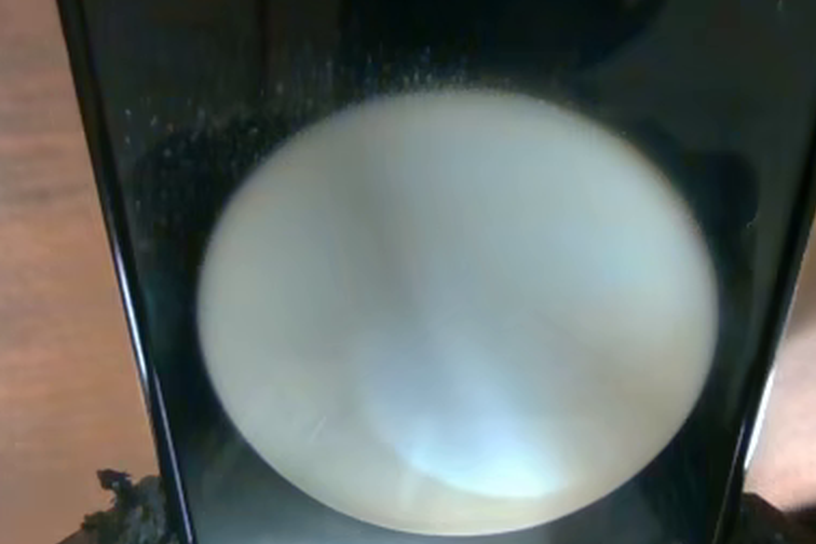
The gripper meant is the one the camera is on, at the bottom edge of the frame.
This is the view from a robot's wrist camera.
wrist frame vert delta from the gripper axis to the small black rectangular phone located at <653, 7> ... Up 6.6 centimetres.
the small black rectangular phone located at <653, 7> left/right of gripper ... Right.
